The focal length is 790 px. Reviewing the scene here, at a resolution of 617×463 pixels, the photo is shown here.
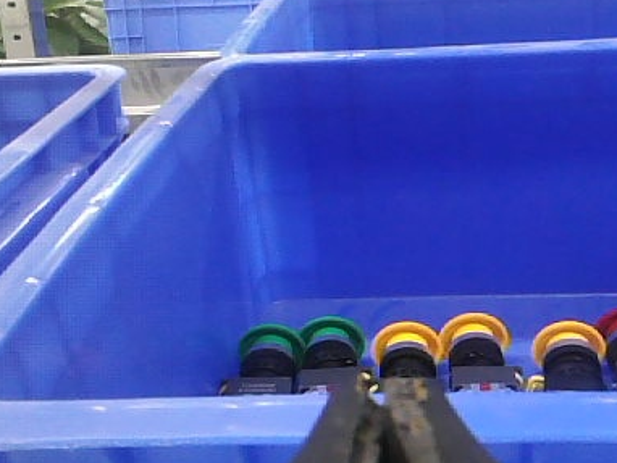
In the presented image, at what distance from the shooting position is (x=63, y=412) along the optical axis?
179 millimetres

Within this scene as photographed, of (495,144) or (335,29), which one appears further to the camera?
(335,29)

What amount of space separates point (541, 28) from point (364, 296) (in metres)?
0.35

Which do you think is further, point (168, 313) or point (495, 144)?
point (495, 144)

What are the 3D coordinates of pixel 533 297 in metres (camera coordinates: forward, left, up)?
(0.483, -0.140, -0.041)

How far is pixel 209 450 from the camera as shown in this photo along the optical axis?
177 mm

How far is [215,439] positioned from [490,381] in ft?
0.77

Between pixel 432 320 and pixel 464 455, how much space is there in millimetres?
394

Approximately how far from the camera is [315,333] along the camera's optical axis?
1.389 feet

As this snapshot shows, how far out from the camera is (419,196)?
0.46 metres

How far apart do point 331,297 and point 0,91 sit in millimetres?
221

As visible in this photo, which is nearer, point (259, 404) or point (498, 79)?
point (259, 404)

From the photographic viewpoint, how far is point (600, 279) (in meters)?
0.47

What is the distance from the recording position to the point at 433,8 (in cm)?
71.0

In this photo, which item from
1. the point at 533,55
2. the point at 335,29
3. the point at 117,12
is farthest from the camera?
the point at 117,12

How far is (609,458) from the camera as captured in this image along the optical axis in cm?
17.2

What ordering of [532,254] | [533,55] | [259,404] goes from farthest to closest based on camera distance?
[532,254] → [533,55] → [259,404]

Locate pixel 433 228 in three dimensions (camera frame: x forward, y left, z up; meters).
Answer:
(0.471, -0.075, 0.002)

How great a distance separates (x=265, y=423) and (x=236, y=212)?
29.1cm

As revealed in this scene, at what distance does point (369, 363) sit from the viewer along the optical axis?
42.7 centimetres

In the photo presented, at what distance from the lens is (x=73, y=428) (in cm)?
17.4

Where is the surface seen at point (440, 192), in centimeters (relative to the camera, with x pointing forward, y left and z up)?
(46.0, -7.7, 2.3)

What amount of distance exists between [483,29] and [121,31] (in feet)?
2.17
